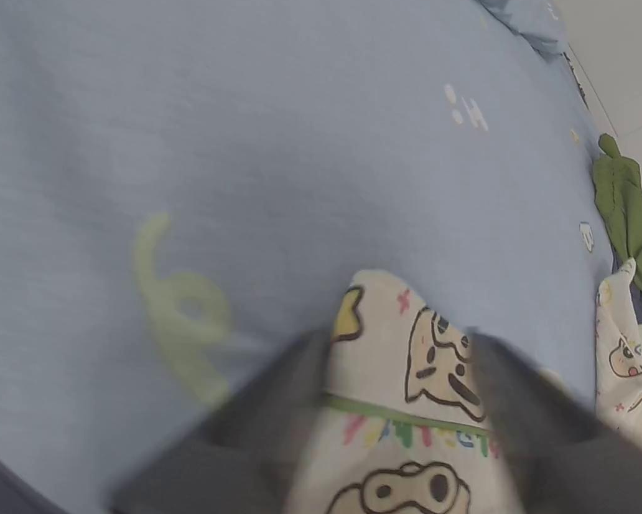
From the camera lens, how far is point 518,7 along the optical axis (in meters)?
0.32

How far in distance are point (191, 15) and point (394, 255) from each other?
0.12 m

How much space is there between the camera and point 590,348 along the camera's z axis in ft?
0.69

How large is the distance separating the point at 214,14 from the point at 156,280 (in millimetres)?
95

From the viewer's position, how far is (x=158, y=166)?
84mm

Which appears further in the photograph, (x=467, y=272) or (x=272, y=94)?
(x=467, y=272)

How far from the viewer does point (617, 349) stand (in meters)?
0.20

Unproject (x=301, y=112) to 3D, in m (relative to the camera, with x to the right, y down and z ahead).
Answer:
(-0.009, -0.053, 0.113)

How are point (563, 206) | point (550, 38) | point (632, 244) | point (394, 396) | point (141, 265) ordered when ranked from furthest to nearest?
point (550, 38), point (632, 244), point (563, 206), point (394, 396), point (141, 265)

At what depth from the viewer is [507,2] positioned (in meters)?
0.31

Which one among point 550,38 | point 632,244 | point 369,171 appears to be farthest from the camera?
point 550,38

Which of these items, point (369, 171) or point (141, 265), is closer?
point (141, 265)

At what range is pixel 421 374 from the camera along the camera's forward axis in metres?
0.11

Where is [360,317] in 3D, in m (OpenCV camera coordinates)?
(0.012, 0.019, 0.102)

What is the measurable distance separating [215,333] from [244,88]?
7.8cm

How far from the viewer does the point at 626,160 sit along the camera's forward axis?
0.31m

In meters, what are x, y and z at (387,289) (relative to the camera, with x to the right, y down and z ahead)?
(0.022, 0.011, 0.110)

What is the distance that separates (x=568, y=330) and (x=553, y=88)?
0.43m

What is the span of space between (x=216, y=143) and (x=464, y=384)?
0.392 feet

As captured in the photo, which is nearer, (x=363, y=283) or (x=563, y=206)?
(x=363, y=283)

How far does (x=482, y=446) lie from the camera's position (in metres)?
0.10

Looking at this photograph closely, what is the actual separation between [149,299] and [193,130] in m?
0.05

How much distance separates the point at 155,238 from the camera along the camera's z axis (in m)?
0.08
